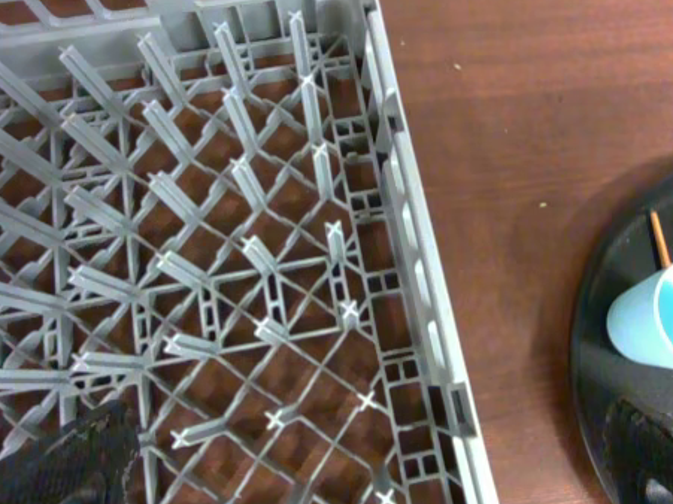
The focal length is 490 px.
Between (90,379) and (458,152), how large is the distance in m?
0.342

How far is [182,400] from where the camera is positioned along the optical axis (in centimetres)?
35.8

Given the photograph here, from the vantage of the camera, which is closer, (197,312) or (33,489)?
(33,489)

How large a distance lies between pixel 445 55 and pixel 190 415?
37.5cm

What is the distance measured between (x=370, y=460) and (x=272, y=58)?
0.344 meters

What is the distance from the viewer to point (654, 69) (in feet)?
1.413

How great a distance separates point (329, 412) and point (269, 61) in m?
0.303

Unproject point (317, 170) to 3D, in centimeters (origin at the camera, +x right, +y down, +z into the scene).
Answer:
(-1.3, -6.0, 35.8)

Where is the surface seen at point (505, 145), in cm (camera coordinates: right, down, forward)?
(14.9, -9.4, 41.7)

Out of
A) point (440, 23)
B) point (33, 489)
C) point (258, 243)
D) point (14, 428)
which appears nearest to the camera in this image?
point (33, 489)

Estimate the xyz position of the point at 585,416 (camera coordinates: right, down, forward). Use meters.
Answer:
(0.183, 0.121, 0.340)

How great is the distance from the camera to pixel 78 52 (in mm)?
375

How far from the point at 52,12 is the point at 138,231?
0.201 m

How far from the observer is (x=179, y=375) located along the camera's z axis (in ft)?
1.210

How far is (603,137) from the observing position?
0.415m

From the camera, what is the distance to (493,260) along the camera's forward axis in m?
0.391

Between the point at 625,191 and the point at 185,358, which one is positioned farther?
the point at 625,191

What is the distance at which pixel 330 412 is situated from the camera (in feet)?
1.165

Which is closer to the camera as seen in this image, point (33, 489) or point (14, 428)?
point (33, 489)

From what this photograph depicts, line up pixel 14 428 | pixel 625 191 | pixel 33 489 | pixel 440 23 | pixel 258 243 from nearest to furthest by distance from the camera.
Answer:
1. pixel 33 489
2. pixel 258 243
3. pixel 14 428
4. pixel 625 191
5. pixel 440 23

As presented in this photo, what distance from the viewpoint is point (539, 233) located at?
15.53 inches

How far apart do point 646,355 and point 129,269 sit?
38.5 cm

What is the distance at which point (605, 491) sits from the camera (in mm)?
329
